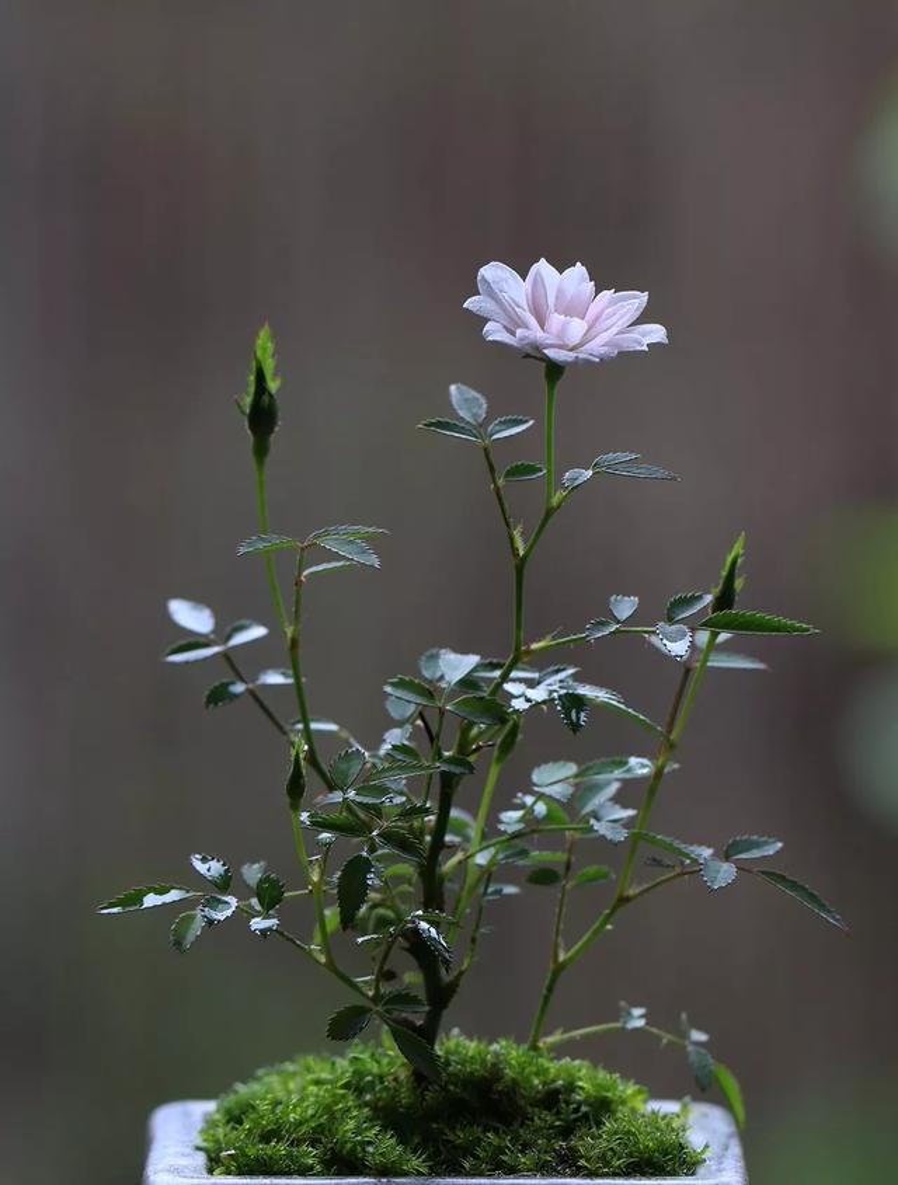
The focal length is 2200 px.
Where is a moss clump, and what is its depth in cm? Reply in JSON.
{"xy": [445, 1121], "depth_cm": 30.3}
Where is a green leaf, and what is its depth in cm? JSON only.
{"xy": [754, 623], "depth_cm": 28.3}
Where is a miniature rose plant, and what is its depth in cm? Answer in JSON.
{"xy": [465, 729], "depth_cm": 29.8}
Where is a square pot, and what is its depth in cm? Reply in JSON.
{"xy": [190, 1160], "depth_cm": 29.8}
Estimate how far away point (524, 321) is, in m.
0.28
